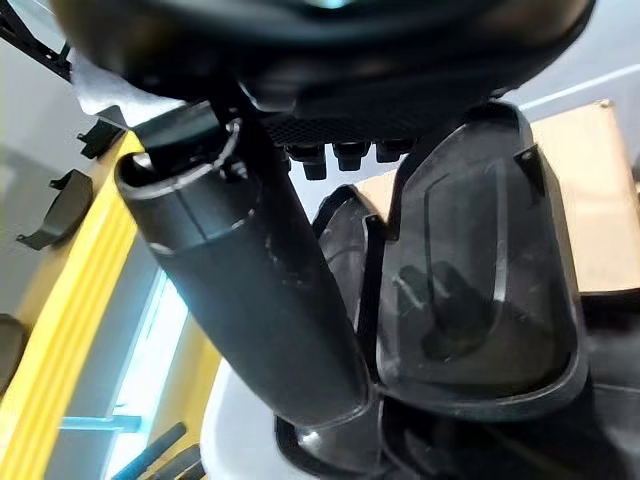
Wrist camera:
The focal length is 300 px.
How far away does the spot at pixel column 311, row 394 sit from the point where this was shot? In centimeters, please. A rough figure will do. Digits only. 8
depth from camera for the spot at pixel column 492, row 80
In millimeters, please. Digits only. 54
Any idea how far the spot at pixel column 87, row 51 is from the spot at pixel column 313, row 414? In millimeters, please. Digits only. 96
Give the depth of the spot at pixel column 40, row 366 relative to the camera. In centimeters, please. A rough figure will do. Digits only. 36
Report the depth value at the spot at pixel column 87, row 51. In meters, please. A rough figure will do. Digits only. 0.05
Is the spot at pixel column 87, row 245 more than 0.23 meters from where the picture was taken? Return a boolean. true
